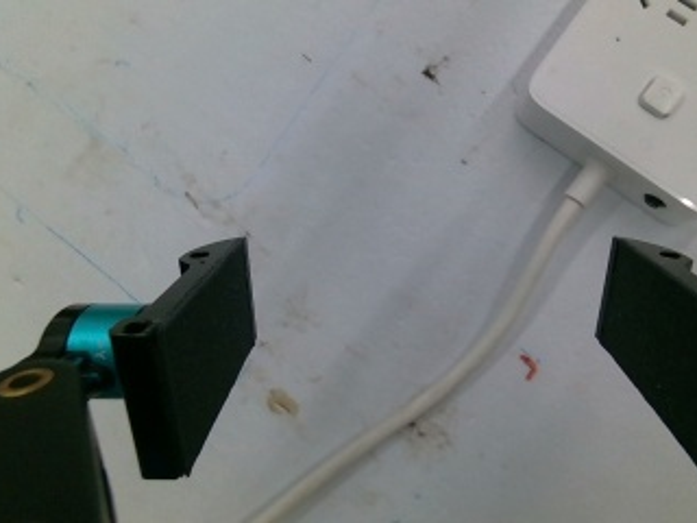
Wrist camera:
Need the farther of pixel 229,325 and pixel 319,314 from the camera.
(A) pixel 319,314 (B) pixel 229,325
A
Could you estimate how far pixel 77,321 is from the camera?
(A) 8.4 centimetres (B) 17.5 centimetres (C) 36.2 centimetres (D) 4.1 centimetres
A
Camera distance of pixel 238,107?
(A) 33.6 centimetres (B) 23.5 centimetres
B
what depth is pixel 560,430 at
(A) 19.8 centimetres (B) 12.7 centimetres
A
How far back from the lens is pixel 105,205?
(A) 55.3 centimetres (B) 16.5 centimetres (C) 24.7 centimetres (D) 37.0 centimetres
C
Tell me if pixel 247,29 is nearer to the camera than 60 centimetres.
(A) No (B) Yes
B
I need the actual distance from pixel 247,29 to pixel 105,205, not the on-screen one.
(A) 7.0 centimetres (B) 11.4 centimetres
B
Find the distance between pixel 319,314 and pixel 238,107.
(A) 40.1 centimetres (B) 20.9 centimetres (C) 10.9 centimetres
C
